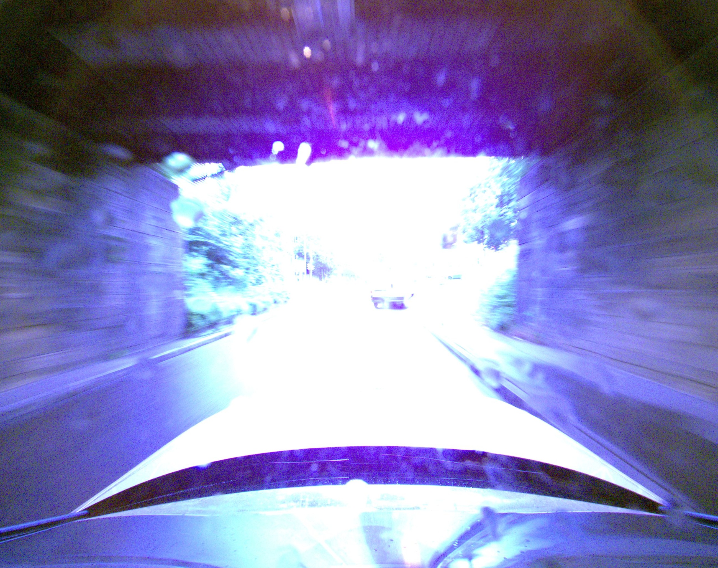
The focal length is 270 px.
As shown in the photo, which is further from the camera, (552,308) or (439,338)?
(439,338)

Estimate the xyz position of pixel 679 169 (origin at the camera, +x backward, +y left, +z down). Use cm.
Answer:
(-331, -388, -137)

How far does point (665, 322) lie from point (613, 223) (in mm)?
1589

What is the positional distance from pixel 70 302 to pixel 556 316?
8759mm

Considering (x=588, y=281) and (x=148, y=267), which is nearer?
(x=588, y=281)

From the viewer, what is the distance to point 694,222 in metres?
3.14

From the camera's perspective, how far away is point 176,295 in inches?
267

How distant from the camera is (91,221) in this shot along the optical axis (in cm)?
482

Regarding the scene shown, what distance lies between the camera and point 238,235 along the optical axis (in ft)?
46.6

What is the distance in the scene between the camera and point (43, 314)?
4.03 metres

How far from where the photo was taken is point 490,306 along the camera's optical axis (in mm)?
8319

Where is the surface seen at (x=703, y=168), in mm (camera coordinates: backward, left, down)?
(-3060, -3866, -1277)

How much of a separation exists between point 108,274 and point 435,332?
24.1ft

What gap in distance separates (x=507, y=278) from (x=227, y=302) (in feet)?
30.3

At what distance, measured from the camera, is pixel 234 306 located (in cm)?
942

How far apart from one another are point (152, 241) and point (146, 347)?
2.36m

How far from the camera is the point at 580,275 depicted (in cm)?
482

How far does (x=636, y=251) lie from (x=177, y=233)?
933 centimetres

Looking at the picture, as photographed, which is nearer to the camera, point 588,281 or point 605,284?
point 605,284

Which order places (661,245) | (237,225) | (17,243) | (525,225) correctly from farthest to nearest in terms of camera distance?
(237,225)
(525,225)
(17,243)
(661,245)

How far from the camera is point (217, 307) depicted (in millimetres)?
8325

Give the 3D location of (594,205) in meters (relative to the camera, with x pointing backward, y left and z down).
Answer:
(-4.56, -3.91, -1.30)

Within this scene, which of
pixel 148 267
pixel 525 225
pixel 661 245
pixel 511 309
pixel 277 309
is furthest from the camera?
pixel 277 309
